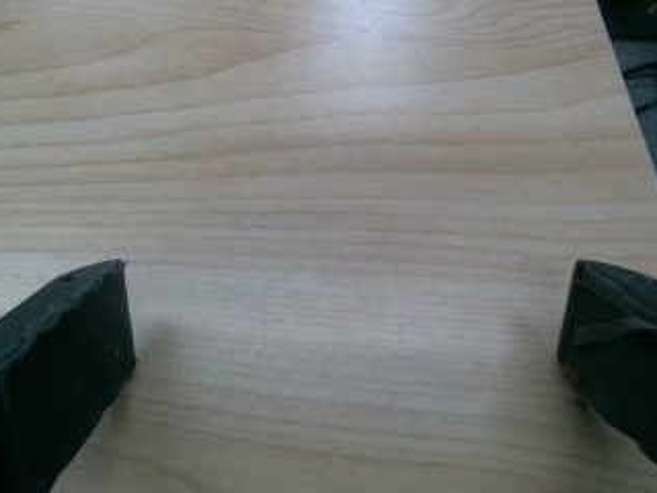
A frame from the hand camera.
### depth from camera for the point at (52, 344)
6.0 centimeters, roughly.

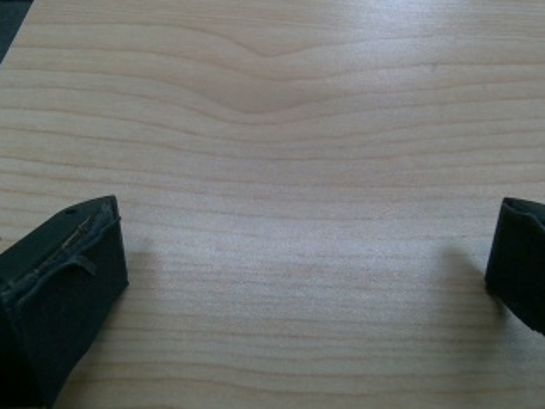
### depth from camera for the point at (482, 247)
10.0 centimeters, roughly.

